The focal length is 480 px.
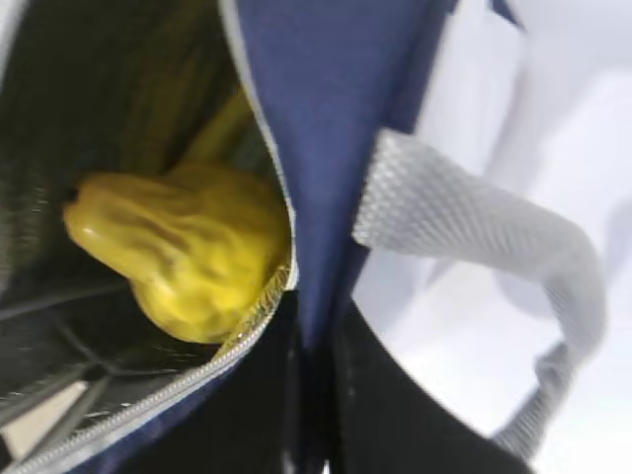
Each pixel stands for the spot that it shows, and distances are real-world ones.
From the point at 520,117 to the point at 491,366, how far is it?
12.6 cm

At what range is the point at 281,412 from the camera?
0.07 meters

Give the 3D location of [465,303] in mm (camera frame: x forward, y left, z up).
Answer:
(252, -76, -44)

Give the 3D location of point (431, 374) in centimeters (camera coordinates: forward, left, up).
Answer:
(26.0, -6.0, -8.3)

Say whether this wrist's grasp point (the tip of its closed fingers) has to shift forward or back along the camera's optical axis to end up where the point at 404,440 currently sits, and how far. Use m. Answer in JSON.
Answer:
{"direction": "back", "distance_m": 0.059}

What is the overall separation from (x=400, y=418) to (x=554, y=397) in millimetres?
199

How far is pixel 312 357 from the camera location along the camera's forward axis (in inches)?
3.67

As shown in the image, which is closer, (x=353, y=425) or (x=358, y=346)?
(x=353, y=425)

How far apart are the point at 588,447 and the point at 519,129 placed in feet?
0.50

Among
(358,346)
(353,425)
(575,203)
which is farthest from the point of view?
(575,203)

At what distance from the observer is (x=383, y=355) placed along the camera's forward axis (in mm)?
86

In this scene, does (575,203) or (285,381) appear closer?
(285,381)

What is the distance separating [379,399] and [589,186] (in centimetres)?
19.9

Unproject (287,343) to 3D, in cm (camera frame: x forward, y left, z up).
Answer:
(9.0, 0.6, -2.3)

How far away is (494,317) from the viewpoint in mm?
246

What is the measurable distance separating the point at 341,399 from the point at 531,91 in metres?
0.21

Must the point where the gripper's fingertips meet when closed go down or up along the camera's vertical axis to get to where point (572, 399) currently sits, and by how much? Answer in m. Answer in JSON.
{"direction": "down", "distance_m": 0.059}

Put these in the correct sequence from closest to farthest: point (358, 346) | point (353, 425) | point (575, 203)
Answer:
1. point (353, 425)
2. point (358, 346)
3. point (575, 203)

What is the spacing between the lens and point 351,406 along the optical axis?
0.232 ft

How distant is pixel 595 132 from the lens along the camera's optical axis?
0.23 metres

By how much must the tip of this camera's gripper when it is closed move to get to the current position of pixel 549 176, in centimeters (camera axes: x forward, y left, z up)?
(11.4, -11.3, 4.6)

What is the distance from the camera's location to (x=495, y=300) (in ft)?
0.81

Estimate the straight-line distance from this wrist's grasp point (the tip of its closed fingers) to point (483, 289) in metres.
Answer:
0.15

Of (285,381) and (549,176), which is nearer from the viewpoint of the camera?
(285,381)

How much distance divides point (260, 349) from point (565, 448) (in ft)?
0.68

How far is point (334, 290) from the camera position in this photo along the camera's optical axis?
0.329ft

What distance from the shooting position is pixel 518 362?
24.0 centimetres
